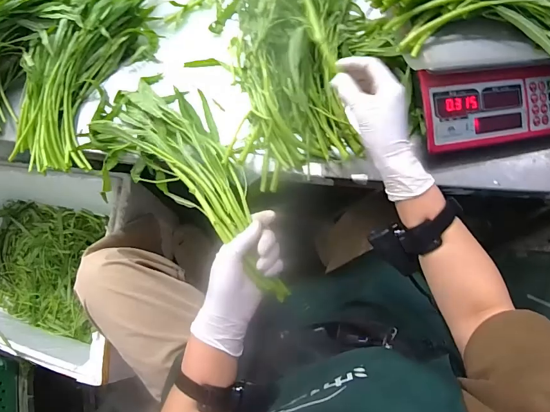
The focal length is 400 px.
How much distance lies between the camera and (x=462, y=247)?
392mm

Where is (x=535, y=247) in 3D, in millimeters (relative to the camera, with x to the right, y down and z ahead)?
(953, 194, 1232)

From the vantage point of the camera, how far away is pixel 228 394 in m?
0.427

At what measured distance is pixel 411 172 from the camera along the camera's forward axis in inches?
16.10

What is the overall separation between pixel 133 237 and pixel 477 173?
2.016 ft

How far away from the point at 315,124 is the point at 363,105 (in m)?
0.120

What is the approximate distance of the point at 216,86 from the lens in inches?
22.62

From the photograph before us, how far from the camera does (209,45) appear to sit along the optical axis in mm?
599

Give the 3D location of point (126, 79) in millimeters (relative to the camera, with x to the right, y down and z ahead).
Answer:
(-258, -211, 625)

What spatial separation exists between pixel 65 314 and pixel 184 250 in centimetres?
39.8

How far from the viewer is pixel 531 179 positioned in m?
0.508

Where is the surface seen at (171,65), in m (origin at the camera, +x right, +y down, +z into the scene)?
(-0.171, -0.227, 0.605)

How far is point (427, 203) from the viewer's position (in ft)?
1.372

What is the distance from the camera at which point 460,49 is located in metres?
0.453

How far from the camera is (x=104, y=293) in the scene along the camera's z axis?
0.551 meters
